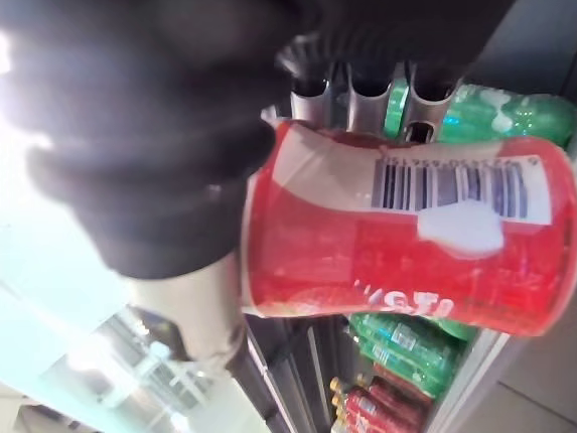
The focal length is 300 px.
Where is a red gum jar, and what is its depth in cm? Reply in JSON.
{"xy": [402, 243], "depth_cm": 8.5}
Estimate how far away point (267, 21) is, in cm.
4.5
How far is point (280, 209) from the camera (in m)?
0.086
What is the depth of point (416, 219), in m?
0.085
